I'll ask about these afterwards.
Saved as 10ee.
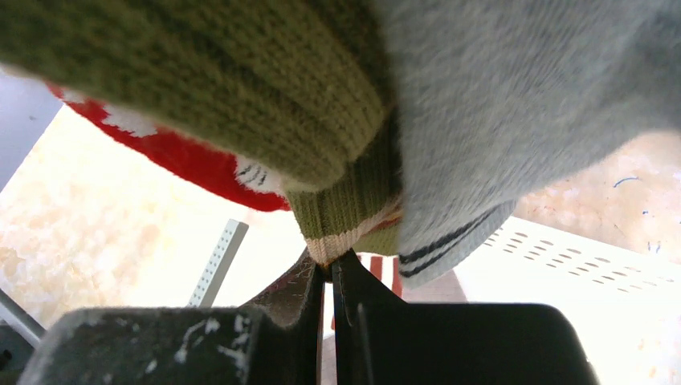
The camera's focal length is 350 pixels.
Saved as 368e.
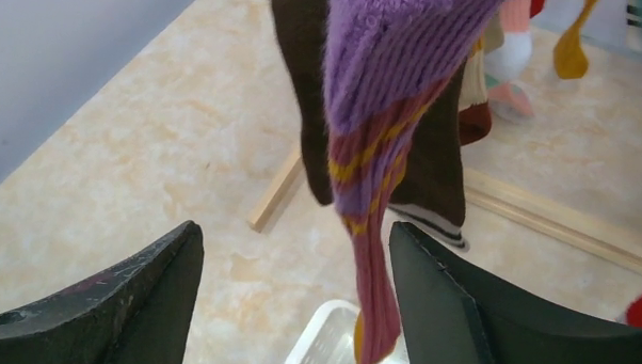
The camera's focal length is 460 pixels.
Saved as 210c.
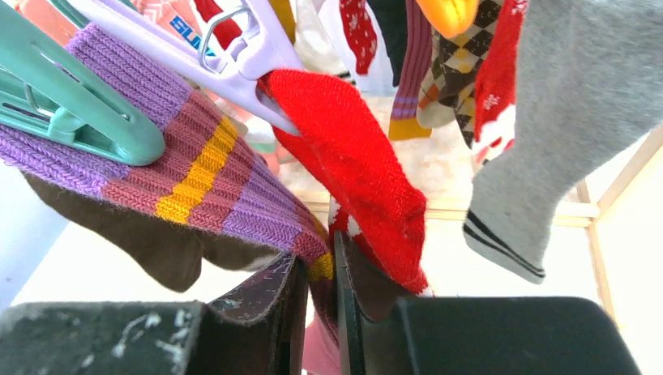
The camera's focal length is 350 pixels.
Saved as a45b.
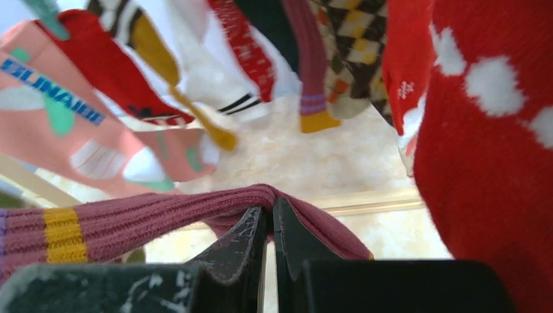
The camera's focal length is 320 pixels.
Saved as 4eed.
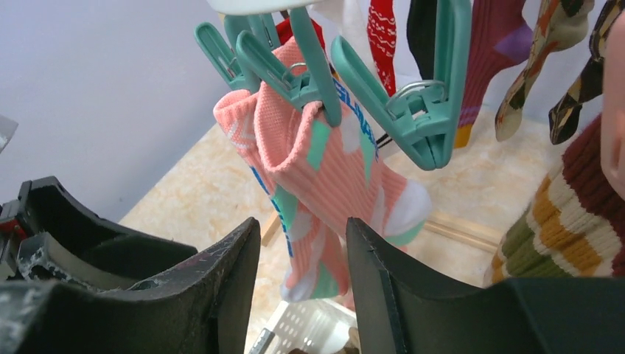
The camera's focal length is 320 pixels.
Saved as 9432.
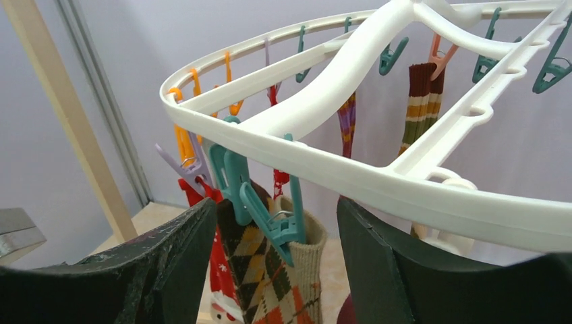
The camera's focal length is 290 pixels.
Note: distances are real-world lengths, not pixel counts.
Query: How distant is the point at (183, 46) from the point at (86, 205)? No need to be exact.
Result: 45 cm
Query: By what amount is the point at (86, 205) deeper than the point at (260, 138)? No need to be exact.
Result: 57 cm
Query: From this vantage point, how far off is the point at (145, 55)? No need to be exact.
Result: 63 cm
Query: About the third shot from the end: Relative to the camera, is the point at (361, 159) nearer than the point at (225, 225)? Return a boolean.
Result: false
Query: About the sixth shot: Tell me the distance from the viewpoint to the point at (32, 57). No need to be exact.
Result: 28 cm
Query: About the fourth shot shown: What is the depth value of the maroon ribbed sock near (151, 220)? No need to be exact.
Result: 12 cm
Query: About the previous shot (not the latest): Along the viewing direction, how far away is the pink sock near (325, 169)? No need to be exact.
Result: 16 cm
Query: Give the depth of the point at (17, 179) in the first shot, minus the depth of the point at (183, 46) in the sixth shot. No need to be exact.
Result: -11 cm
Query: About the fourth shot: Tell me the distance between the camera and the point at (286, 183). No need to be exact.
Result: 52 cm
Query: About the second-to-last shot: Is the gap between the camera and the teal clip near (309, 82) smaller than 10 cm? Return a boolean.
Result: false
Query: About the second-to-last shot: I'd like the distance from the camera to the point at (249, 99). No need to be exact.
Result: 15 cm
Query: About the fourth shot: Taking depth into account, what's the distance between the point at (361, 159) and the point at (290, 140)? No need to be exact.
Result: 13 cm
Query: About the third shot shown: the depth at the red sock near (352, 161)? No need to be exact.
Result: 12 cm
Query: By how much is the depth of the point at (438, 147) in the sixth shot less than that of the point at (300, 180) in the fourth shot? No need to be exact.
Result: 40 cm
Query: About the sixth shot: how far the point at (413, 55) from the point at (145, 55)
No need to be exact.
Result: 54 cm
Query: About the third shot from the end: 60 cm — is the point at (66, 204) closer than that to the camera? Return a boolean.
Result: true
